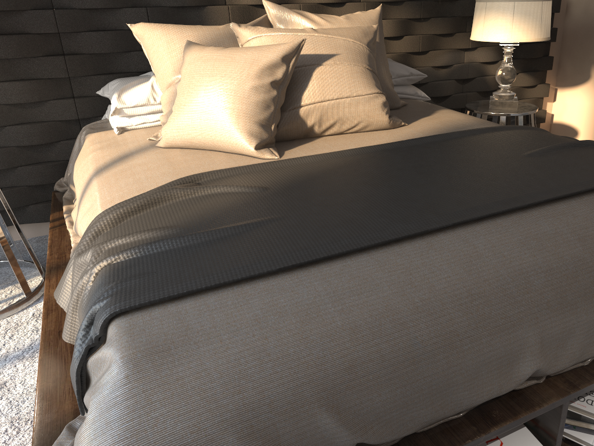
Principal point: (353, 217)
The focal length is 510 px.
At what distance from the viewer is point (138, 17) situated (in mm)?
2473

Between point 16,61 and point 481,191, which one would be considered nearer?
point 481,191

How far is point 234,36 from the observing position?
2156mm

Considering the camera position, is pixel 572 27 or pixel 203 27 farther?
pixel 572 27

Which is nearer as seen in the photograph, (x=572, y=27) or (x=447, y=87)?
(x=447, y=87)

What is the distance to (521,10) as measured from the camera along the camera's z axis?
2.81 meters

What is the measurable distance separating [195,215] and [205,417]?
59cm

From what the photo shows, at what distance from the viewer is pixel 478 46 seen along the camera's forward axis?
347cm

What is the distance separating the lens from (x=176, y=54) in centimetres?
206

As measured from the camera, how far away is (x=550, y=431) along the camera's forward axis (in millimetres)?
1260

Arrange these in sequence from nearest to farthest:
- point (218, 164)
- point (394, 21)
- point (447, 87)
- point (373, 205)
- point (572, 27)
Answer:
point (373, 205), point (218, 164), point (394, 21), point (447, 87), point (572, 27)

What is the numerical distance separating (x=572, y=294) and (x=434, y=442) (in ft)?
1.53

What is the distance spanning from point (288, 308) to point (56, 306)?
985 mm

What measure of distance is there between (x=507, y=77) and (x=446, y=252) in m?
2.26

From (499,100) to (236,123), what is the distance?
6.44 feet

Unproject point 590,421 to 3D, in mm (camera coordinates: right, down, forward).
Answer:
(614, 525, 1318)

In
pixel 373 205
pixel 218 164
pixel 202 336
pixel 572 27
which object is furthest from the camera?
pixel 572 27

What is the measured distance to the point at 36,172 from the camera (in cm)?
249

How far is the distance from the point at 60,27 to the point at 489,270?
2260 mm

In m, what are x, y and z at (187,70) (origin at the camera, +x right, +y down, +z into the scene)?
(-0.60, -0.54, 1.86)

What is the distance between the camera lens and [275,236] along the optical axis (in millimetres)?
1187

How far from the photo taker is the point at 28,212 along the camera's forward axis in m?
2.56

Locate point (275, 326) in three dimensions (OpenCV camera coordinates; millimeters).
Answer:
(-147, 205, 970)
